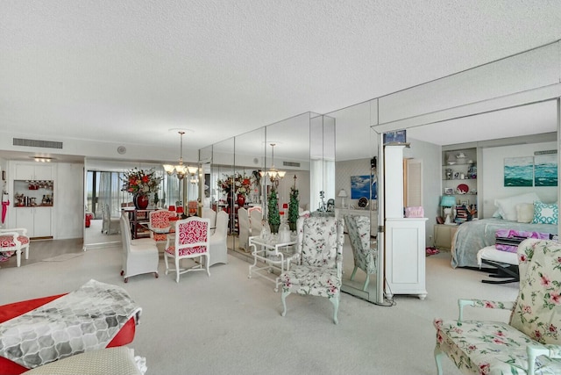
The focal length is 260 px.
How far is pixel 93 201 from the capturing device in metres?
6.78

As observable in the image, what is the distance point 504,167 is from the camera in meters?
4.93

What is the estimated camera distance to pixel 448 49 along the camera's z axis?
2.13 m

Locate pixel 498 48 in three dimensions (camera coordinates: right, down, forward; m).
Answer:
(1.74, -1.11, 2.12)

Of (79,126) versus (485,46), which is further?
(79,126)

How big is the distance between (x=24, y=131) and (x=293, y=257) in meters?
5.73

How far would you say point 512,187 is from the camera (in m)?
4.78

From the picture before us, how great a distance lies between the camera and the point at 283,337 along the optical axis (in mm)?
2439

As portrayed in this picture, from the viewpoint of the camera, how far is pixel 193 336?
2.46m

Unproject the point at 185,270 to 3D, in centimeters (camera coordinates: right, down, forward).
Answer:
(-150, 131, 417)

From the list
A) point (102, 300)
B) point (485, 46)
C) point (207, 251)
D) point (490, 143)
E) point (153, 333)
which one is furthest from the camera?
point (490, 143)

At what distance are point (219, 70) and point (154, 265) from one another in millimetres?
3182

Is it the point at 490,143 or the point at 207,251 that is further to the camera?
the point at 490,143

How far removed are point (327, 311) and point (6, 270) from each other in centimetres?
546

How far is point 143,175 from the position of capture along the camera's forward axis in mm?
5684

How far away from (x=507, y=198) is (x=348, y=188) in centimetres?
345

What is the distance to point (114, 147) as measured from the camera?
6336 mm

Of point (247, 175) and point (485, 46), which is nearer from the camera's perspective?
point (485, 46)

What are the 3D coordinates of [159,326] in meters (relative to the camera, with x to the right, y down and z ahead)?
(-1.21, 1.39, 2.65)

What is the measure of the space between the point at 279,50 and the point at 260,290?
294cm

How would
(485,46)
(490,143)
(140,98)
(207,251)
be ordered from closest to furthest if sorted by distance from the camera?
1. (485,46)
2. (140,98)
3. (207,251)
4. (490,143)

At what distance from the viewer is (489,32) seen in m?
1.89

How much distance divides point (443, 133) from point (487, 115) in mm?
1097
